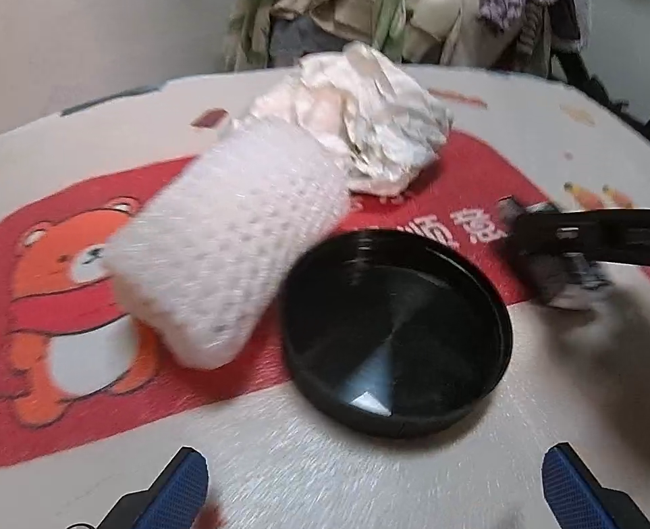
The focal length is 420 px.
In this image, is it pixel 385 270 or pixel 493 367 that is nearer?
pixel 493 367

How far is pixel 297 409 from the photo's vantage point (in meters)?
0.15

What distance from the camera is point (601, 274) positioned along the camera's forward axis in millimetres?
180

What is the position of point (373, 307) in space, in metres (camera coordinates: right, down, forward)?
(0.021, 0.018, 0.179)

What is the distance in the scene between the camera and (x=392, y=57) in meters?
0.65

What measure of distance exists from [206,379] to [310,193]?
3.63 inches

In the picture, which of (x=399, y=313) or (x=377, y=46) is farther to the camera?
(x=377, y=46)

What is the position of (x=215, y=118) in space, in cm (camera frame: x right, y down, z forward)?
(-8.8, -11.8, 31.2)

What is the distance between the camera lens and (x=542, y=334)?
0.18 metres

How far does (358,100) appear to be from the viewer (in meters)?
0.26

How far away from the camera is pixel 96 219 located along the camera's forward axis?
218 mm

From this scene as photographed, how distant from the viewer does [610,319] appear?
0.631 ft

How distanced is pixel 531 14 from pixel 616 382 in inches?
31.96

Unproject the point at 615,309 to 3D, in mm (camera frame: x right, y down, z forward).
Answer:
(167, 20, 198)

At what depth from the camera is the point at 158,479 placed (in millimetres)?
90

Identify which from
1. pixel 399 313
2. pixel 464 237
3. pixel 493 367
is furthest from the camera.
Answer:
pixel 464 237

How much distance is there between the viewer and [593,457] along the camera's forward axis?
0.14 metres

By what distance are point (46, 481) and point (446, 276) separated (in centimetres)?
19.2

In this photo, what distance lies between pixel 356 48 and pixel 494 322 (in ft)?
0.73

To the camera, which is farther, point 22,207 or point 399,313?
point 22,207

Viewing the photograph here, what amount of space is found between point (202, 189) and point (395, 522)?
142mm

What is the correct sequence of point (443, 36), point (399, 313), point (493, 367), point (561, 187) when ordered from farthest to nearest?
1. point (443, 36)
2. point (561, 187)
3. point (399, 313)
4. point (493, 367)

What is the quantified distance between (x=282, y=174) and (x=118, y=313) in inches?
3.78
